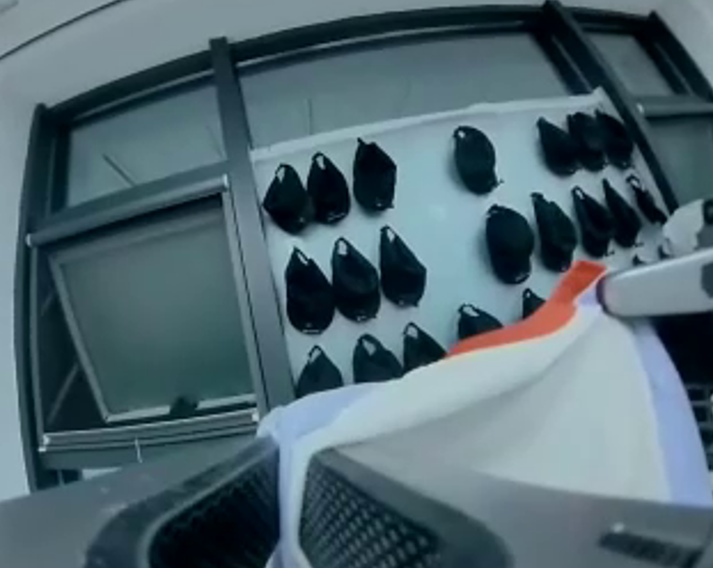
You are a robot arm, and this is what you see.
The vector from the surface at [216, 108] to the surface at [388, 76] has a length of 2.5 ft.
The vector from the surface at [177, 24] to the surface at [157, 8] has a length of 0.4 ft.
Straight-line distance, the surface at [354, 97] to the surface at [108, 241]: 3.8 ft.
